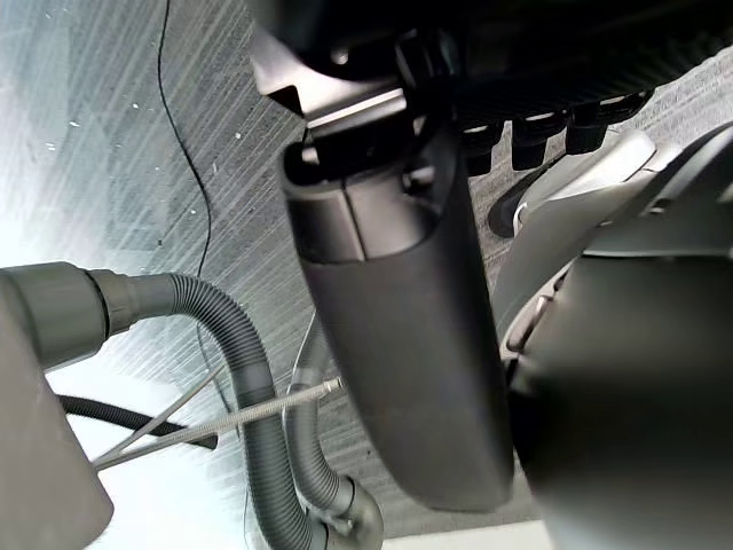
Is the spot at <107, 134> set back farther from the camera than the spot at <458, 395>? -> yep
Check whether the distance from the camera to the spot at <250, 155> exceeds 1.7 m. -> nope
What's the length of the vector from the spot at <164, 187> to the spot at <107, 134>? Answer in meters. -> 0.203 m
